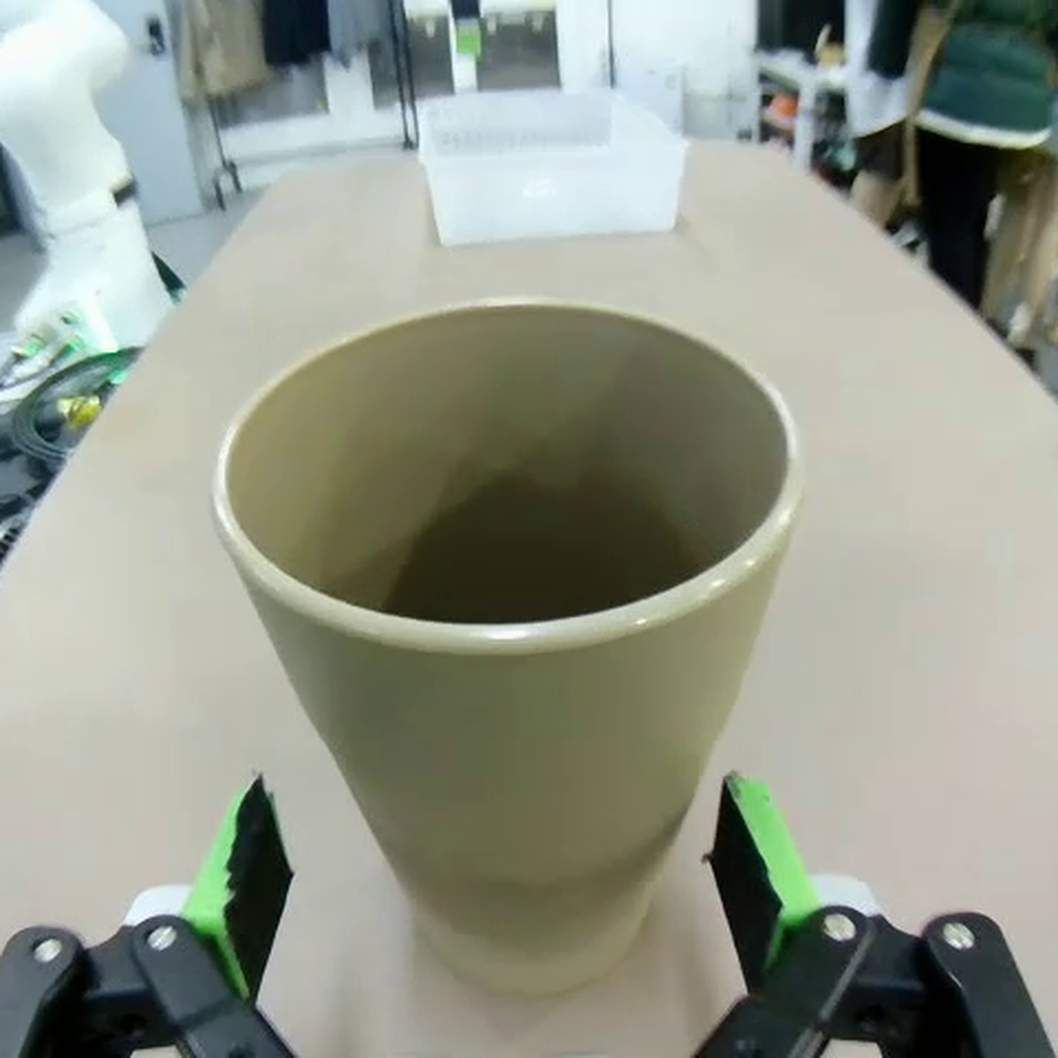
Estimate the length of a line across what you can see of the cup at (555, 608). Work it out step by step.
Actual size ≈ 7.8 cm
Opposite edges: (321, 735), (803, 476)
Apparent size = √((803 - 321)² + (735 - 476)²) = 547 px
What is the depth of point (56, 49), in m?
0.567
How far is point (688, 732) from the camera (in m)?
0.105
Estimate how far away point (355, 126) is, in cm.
341.3
